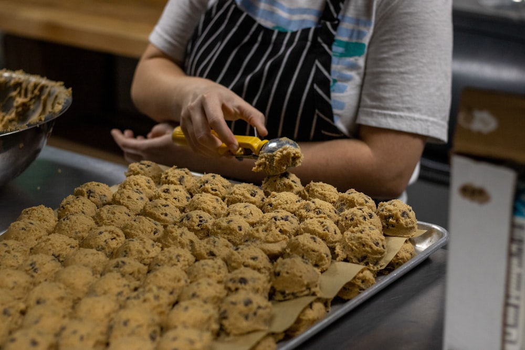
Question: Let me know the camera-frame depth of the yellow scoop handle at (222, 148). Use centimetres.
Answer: 105.7

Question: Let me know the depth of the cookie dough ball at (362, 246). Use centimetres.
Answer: 90.3

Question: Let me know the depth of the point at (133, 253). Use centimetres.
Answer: 87.7

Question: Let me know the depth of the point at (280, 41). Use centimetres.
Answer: 121.6

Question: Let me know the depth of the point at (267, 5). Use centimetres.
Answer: 123.0

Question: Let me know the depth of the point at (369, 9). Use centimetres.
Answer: 115.7

